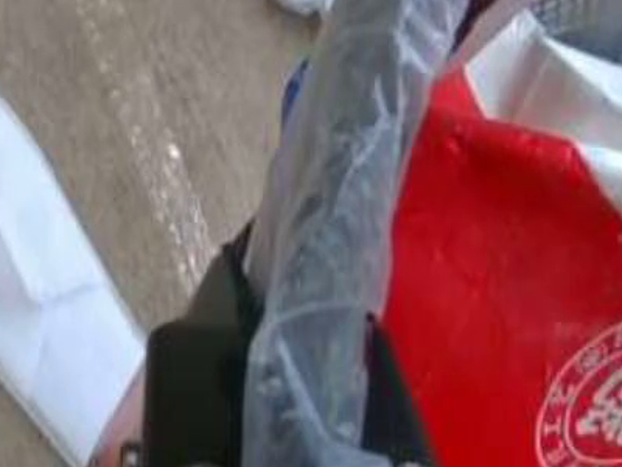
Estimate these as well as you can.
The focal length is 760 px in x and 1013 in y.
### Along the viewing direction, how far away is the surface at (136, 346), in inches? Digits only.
19.8

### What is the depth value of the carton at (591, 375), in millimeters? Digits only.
165

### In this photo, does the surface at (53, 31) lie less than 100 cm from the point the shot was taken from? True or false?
True.

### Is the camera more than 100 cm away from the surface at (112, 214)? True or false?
False.

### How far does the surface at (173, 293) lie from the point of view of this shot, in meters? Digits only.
0.547

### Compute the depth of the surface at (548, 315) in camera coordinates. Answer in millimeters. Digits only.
164

